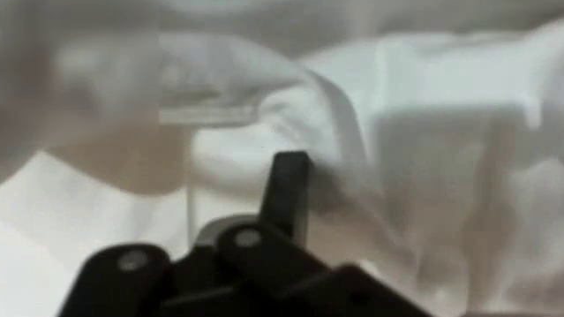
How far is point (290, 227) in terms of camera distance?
12.8cm

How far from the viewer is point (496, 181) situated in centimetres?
16.5

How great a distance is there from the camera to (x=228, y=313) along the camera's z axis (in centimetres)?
11.7

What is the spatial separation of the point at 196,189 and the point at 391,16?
0.07 meters

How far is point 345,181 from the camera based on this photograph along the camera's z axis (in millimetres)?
166

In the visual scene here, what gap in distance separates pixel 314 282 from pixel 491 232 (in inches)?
3.32

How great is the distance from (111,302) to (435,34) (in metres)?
0.11

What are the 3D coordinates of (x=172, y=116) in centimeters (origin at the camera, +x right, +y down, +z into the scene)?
(-3.0, -1.2, 18.2)

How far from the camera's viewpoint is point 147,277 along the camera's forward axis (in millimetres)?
108

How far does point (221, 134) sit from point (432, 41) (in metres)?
0.06

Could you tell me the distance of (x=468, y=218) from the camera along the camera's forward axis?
16.6 cm

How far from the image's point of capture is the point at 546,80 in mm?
161

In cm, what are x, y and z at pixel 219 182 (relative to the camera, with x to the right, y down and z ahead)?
(-1.7, 0.6, 18.4)

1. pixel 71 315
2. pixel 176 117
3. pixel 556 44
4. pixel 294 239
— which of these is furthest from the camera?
pixel 176 117

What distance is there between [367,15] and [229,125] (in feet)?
0.16

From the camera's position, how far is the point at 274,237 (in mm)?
119

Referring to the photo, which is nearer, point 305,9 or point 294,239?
point 294,239

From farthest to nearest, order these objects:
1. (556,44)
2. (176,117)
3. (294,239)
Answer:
1. (176,117)
2. (556,44)
3. (294,239)

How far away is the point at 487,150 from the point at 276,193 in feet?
0.20

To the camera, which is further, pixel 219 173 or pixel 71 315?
pixel 219 173

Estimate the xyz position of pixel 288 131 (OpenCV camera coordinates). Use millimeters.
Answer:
(2, -7, 172)

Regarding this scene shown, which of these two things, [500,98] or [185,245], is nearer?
[500,98]

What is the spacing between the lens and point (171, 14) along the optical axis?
0.17 meters
